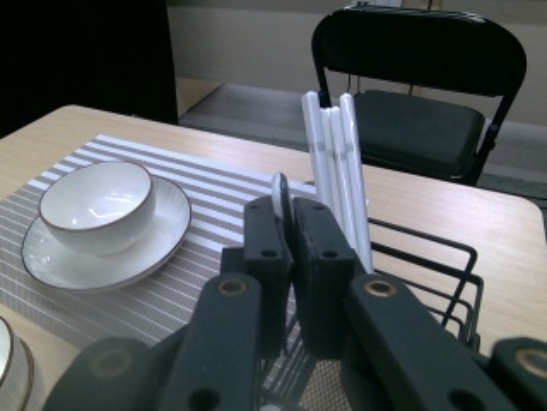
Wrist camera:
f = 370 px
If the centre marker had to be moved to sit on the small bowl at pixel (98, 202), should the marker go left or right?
left
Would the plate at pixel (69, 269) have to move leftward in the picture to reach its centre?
no
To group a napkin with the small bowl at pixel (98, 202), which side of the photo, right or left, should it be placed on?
left
